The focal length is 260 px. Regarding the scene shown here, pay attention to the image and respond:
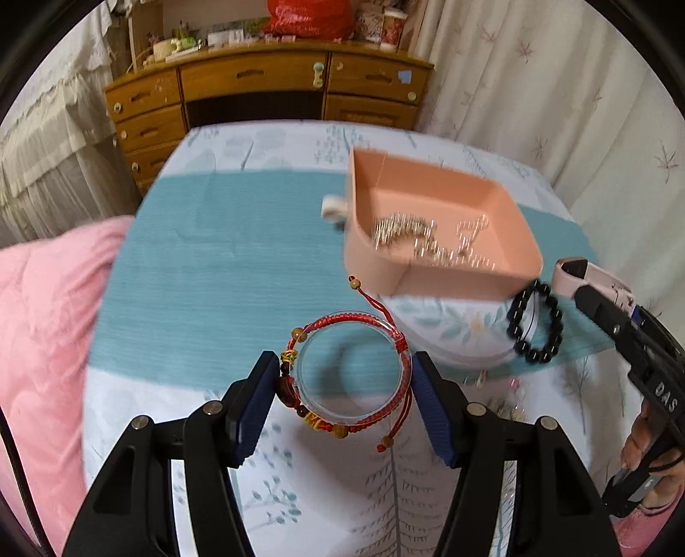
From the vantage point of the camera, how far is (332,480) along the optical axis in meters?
0.130

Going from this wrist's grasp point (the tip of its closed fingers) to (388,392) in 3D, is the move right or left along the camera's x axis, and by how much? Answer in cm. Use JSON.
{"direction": "right", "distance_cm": 3.1}

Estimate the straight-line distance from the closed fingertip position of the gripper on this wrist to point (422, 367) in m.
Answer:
0.047

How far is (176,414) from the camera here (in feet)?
0.443

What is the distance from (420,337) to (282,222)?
0.150 meters

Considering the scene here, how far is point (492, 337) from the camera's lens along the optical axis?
0.191 meters

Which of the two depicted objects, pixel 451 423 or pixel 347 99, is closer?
pixel 451 423

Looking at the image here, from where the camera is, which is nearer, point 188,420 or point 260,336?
point 188,420

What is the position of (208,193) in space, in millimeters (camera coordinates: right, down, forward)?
(-136, -100, 234)

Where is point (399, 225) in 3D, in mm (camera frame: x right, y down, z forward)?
(51, -57, 221)

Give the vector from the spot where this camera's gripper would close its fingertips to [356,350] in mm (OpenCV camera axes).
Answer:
(11, 5, 44)

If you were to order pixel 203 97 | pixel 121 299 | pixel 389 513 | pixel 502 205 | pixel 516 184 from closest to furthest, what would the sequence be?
1. pixel 389 513
2. pixel 121 299
3. pixel 502 205
4. pixel 516 184
5. pixel 203 97

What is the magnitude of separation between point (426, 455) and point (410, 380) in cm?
7.6

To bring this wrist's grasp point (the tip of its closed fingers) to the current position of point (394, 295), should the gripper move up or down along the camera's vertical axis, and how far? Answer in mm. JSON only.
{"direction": "up", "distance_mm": 31}

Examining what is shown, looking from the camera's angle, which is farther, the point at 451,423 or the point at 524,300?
the point at 524,300

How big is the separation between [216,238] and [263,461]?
6.98 inches

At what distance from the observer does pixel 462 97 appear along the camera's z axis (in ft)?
1.772

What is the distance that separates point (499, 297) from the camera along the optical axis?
0.201 metres

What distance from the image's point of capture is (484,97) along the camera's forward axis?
44.0 centimetres

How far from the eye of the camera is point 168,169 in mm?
251

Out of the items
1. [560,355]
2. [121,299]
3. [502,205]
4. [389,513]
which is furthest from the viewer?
[502,205]

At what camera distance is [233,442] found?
0.063m

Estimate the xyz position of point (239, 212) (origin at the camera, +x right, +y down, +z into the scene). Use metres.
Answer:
(-0.093, -0.072, 0.224)

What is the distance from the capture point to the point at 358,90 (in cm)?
68.1

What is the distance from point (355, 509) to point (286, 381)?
0.100m

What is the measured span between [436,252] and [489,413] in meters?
0.170

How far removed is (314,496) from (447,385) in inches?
4.46
